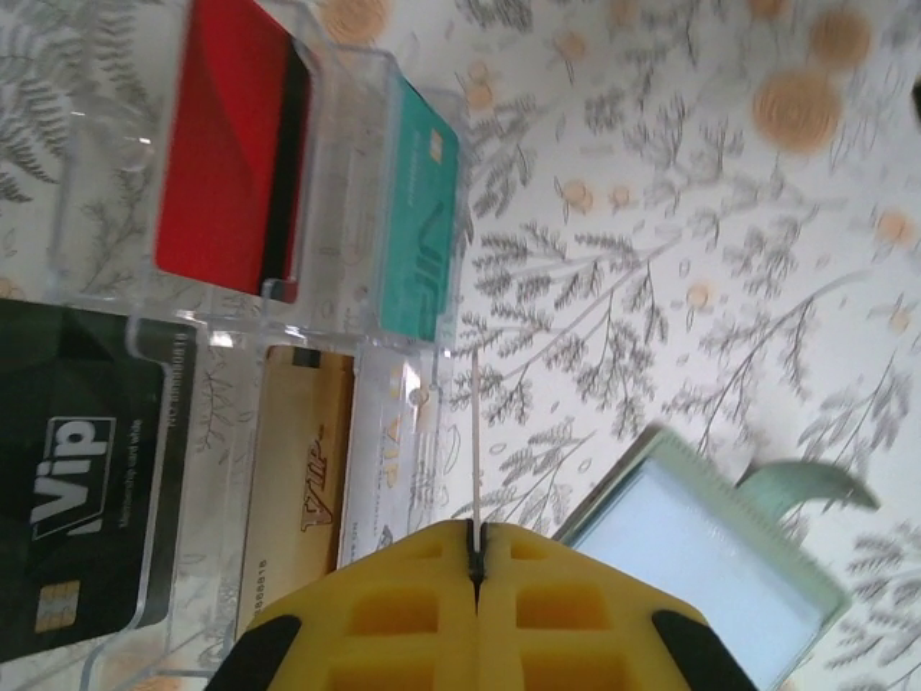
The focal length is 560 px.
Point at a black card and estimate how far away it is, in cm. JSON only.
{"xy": [87, 504], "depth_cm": 14.4}
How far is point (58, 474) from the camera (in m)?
0.138
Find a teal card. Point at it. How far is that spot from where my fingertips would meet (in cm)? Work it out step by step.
Where the fingertips would meet: pixel (476, 551), depth ≈ 9.4 cm
Teal card: pixel (425, 216), depth ≈ 21.1 cm
Ahead = object depth − fingertip depth = 21.1 − 9.4 = 11.7 cm
Right of the fingertips ≈ -1.7 cm
Down from the fingertips ≈ -8.3 cm
Straight-line distance = √(ahead² + right² + down²) = √(11.7² + (-1.7)² + (-8.3)²) = 14.4 cm
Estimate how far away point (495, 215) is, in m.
0.242
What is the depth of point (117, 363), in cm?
14.8
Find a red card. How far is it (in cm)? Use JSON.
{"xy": [232, 143], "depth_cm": 16.1}
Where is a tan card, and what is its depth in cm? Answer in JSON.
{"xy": [297, 490], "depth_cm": 16.9}
